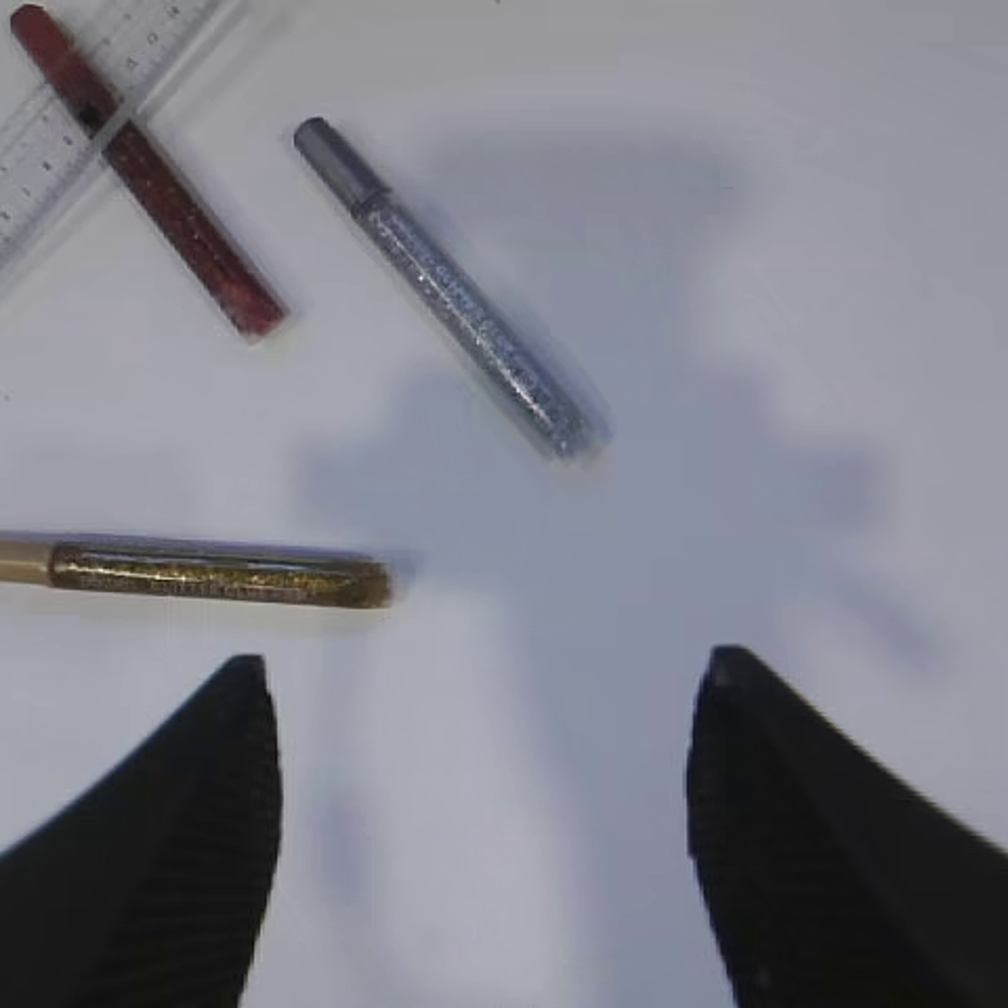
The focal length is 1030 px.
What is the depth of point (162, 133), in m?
0.325
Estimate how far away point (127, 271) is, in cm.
32.0
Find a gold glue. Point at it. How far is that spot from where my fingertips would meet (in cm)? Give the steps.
Where the fingertips would meet: pixel (478, 680), depth ≈ 12.1 cm
Gold glue: pixel (169, 570), depth ≈ 29.6 cm
Ahead = object depth - fingertip depth = 29.6 - 12.1 = 17.5 cm
Right of the fingertips ≈ -9.0 cm
Down from the fingertips ≈ 0.5 cm
Total distance = √(ahead² + right² + down²) = √(17.5² + (-9.0)² + 0.5²) = 19.7 cm
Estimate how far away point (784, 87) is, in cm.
30.9
